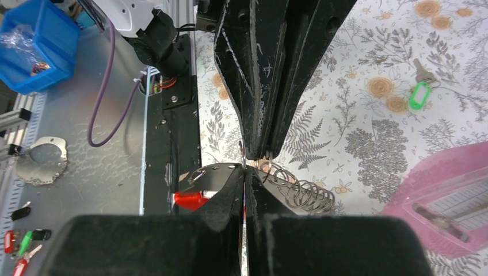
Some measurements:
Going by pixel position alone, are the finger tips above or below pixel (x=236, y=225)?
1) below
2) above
2) above
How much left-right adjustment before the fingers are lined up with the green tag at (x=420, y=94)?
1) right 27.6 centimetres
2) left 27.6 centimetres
1) right 27.6 centimetres
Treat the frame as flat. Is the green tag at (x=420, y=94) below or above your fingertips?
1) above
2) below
1) above
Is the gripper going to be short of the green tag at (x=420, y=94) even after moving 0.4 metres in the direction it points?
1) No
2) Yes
1) No
